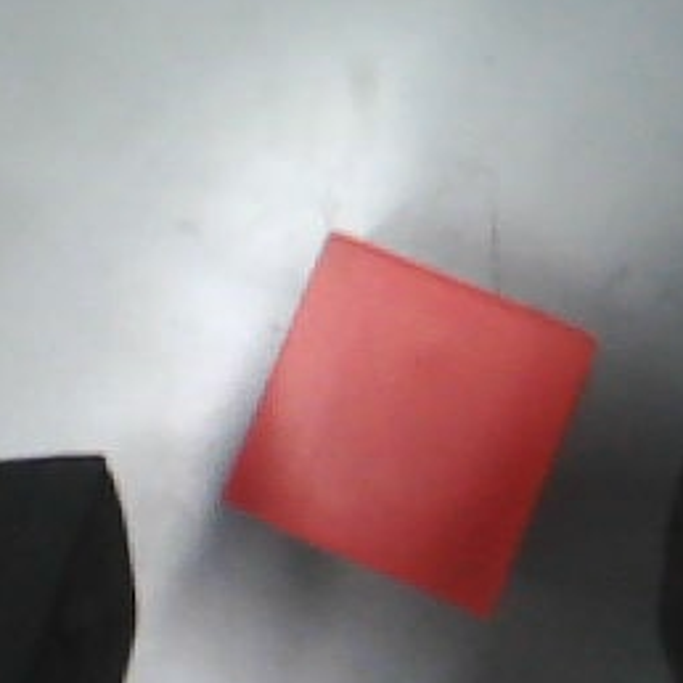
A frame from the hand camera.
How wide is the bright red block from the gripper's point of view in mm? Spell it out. Thirty-four millimetres.
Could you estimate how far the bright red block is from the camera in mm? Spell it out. One hundred fifty-five millimetres.
